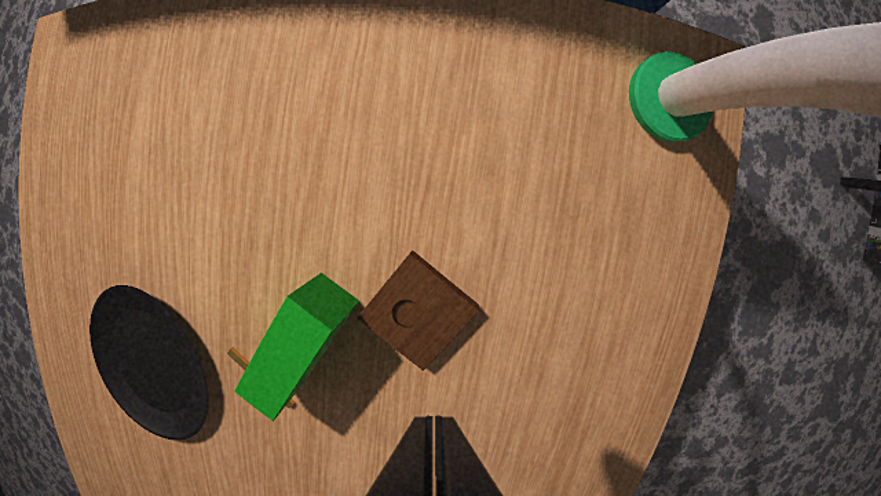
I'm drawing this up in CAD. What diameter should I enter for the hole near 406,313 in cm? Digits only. 3.0
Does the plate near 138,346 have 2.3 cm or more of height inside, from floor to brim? no
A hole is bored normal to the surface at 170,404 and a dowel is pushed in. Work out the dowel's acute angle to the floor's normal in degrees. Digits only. 0
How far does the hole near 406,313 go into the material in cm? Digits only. 0.7
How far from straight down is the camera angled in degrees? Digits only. 12
